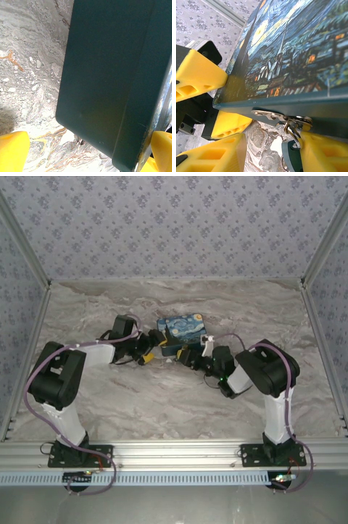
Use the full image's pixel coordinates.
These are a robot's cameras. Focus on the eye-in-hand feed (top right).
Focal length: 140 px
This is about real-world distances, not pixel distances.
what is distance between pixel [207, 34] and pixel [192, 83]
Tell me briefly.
Straight line: 64.1 cm.
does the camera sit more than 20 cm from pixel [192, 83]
No
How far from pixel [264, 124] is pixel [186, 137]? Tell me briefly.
Approximately 58.5 cm.
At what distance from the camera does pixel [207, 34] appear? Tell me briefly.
Its depth is about 67.3 cm.
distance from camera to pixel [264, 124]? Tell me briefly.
Close to 18.2 cm.
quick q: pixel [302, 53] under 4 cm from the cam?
No
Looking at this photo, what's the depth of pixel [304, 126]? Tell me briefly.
It's 8.6 cm away.
